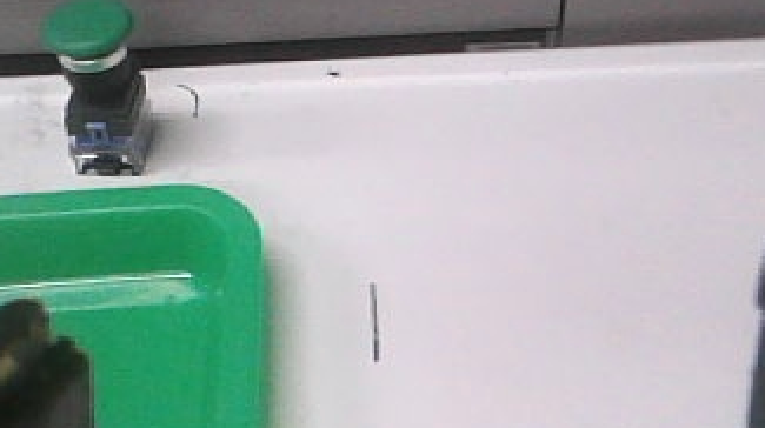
Right now, the green button located at (90, 27) is 40 cm from the gripper tips.
